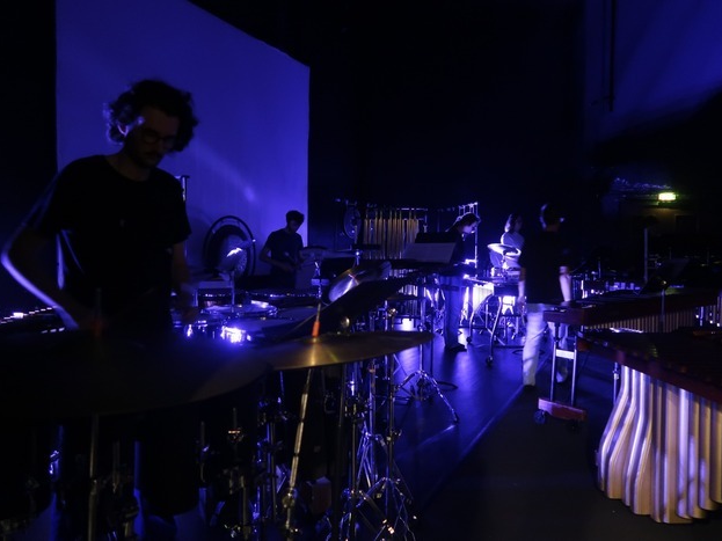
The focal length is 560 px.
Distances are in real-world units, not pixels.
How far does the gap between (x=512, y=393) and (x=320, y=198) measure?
5121 mm

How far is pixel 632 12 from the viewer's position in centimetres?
950

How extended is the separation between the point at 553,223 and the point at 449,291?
6.96 feet

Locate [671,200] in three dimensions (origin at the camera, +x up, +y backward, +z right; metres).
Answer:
(1.07, -8.49, 4.76)

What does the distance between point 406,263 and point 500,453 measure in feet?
6.15

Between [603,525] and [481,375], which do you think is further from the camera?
[481,375]

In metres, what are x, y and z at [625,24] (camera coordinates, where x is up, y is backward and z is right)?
(4.27, -9.63, 4.59)

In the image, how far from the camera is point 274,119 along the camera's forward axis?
26.6ft

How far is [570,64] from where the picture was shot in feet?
34.3

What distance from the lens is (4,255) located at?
6.03ft

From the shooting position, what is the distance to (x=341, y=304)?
1.96 meters

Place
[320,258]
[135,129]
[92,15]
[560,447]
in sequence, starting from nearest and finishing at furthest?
1. [135,129]
2. [560,447]
3. [92,15]
4. [320,258]

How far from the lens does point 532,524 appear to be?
9.75ft

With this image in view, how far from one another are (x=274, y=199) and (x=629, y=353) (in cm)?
612

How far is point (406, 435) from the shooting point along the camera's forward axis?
4.36 meters

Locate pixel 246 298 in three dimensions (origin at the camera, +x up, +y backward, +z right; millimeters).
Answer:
(-231, -4687, -950)

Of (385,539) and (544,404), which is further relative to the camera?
(544,404)

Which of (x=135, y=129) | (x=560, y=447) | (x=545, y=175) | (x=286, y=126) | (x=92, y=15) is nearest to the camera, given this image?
(x=135, y=129)

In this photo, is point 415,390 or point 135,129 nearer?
point 135,129

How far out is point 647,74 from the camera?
30.5ft

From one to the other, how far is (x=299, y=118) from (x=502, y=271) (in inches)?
155

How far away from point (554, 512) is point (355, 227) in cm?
759

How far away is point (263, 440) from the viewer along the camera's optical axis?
6.96 ft
